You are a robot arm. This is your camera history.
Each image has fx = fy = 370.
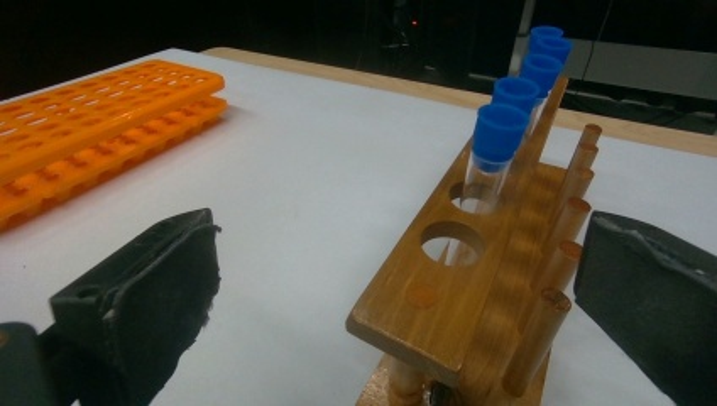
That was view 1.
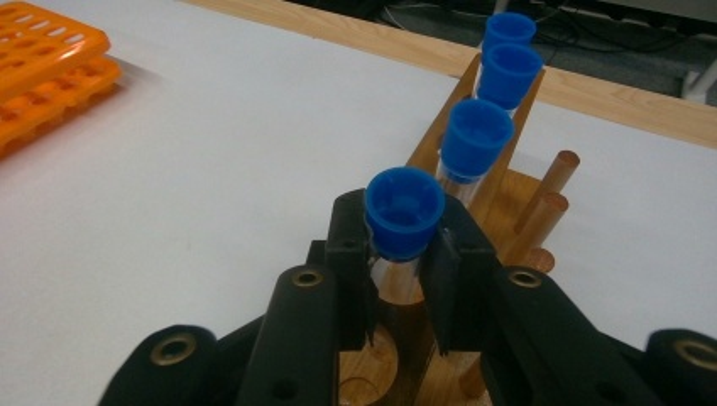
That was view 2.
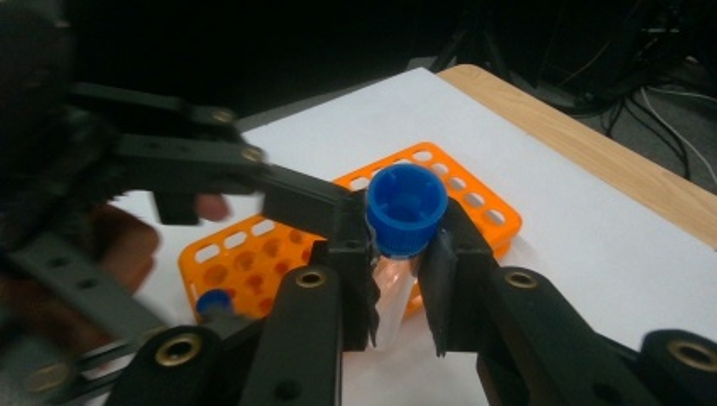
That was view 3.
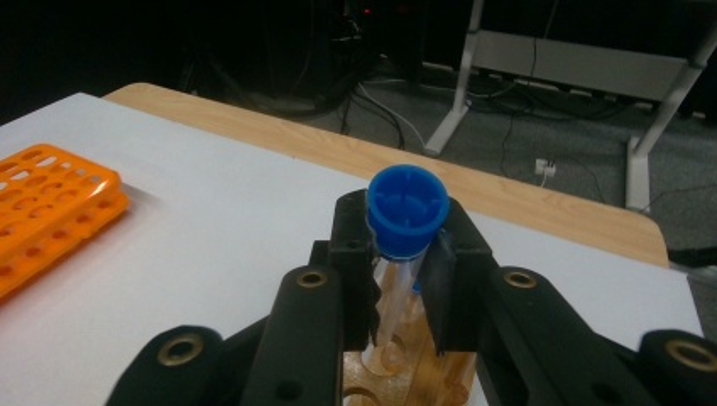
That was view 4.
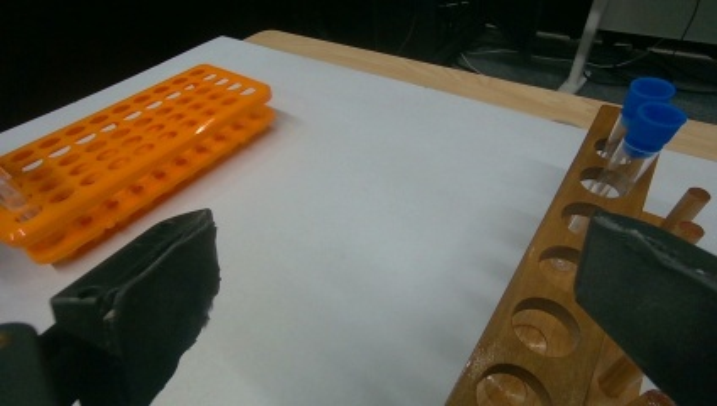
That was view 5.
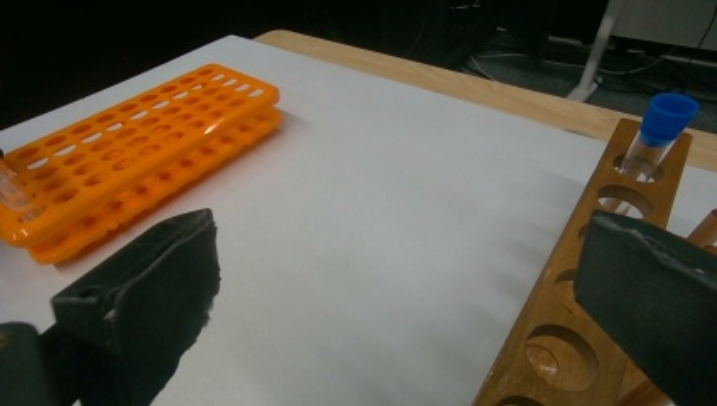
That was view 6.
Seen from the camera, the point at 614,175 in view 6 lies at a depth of 18.2 centimetres.
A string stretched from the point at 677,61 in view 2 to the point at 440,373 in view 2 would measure 194.6 centimetres.
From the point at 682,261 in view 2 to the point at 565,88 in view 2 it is 20.1 centimetres.
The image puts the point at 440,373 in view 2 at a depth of 15.8 centimetres.
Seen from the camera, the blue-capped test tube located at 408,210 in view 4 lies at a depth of 8.7 centimetres.
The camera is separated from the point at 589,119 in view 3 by 147.9 centimetres.
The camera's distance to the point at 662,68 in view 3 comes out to 158.2 centimetres.
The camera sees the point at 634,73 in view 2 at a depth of 144.2 centimetres.
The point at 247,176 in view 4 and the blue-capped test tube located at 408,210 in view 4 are 35.8 centimetres apart.
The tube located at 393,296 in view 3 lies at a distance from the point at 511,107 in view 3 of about 47.7 centimetres.
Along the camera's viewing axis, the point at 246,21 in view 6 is 132.4 centimetres out.
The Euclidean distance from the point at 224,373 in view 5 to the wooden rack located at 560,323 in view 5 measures 18.2 centimetres.
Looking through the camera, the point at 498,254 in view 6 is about 25.8 centimetres away.
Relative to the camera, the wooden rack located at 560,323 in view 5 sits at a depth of 13.4 centimetres.
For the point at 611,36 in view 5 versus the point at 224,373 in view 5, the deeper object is the point at 611,36 in view 5.
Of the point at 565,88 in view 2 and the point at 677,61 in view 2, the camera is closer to the point at 565,88 in view 2.
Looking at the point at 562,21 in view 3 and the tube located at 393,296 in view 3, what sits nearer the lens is the tube located at 393,296 in view 3.
